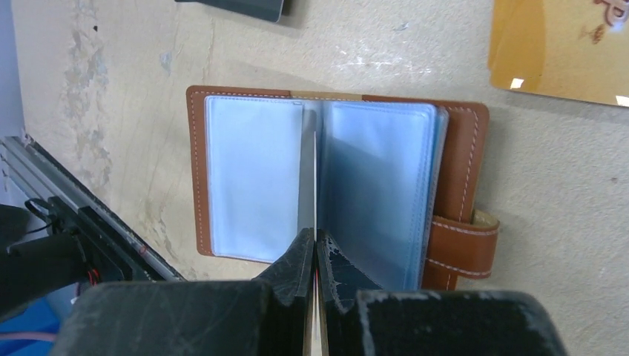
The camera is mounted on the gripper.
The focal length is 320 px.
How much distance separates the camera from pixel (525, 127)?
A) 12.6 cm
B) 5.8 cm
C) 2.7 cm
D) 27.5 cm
A)

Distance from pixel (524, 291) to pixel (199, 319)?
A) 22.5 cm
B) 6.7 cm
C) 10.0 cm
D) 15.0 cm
D)

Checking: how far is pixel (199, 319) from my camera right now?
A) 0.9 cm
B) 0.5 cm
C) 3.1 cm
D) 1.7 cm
C)

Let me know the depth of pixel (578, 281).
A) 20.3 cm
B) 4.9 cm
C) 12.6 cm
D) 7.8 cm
C)

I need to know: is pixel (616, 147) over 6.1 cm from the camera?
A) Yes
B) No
A)

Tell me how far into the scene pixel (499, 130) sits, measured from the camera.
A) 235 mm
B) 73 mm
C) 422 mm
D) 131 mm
D)

